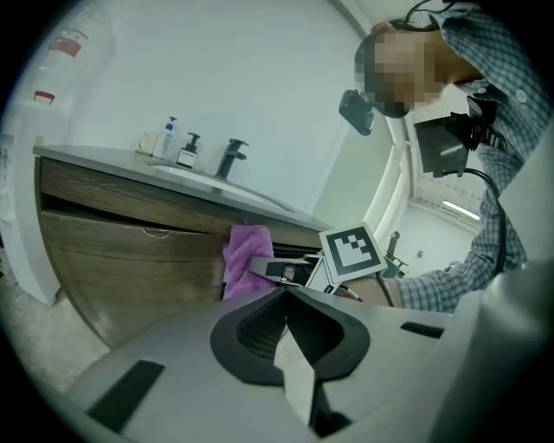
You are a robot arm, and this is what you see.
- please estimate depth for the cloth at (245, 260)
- 21.7 cm
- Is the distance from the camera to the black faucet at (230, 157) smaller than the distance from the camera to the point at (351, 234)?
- no
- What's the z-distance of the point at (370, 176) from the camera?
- 163.7 cm
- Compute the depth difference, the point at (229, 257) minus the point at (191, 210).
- 4.1 cm
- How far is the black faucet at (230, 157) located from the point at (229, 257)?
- 46.7 cm
